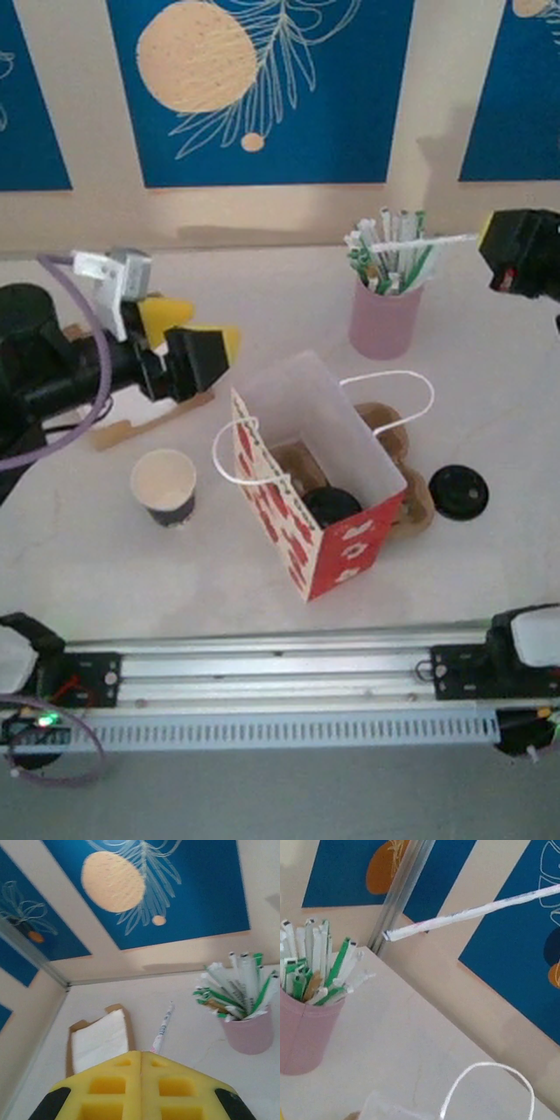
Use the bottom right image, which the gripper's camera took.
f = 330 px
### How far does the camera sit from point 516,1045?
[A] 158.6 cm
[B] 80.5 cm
[B]

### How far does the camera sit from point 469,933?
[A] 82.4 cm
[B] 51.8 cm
[A]

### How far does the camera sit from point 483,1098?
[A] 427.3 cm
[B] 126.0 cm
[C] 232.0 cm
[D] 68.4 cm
[D]

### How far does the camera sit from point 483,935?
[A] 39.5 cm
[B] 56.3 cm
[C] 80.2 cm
[C]

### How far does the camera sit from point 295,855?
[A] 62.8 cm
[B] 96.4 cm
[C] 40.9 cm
[A]

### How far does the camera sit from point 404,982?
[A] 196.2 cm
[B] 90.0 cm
[B]

